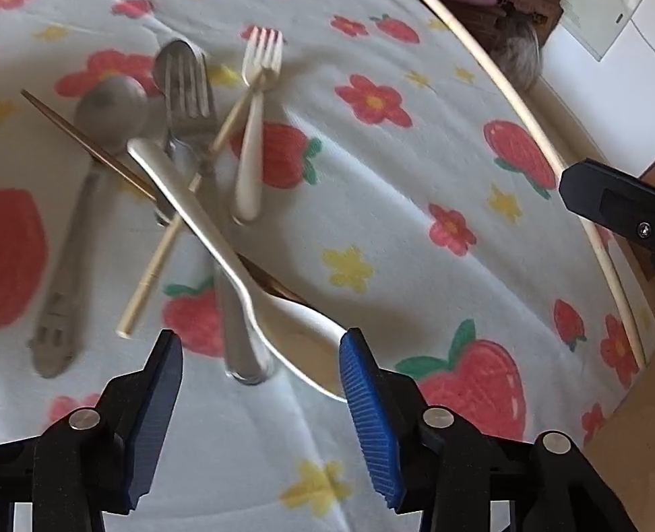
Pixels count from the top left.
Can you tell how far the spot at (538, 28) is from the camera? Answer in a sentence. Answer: The spot at (538, 28) sits about 1.344 m away.
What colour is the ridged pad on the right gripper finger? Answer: Blue
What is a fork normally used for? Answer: It is used for picking up and eating food.
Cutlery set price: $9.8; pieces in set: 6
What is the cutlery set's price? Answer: $9.8
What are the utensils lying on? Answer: They are lying on a pale tablecloth printed with strawberries and flowers.
